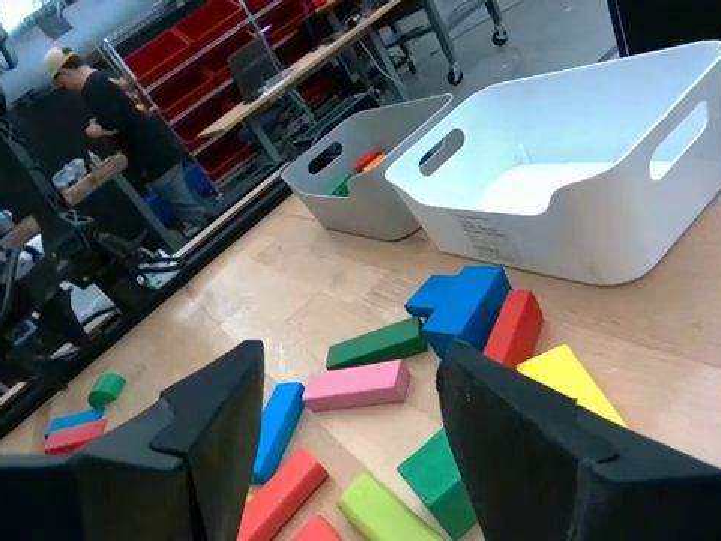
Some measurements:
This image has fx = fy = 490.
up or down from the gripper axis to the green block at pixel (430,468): down
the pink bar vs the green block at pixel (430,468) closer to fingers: green block
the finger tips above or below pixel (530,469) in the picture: above
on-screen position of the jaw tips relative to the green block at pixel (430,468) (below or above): above
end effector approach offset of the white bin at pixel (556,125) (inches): 12.4
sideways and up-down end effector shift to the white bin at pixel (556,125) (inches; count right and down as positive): (+7.4, -1.2)
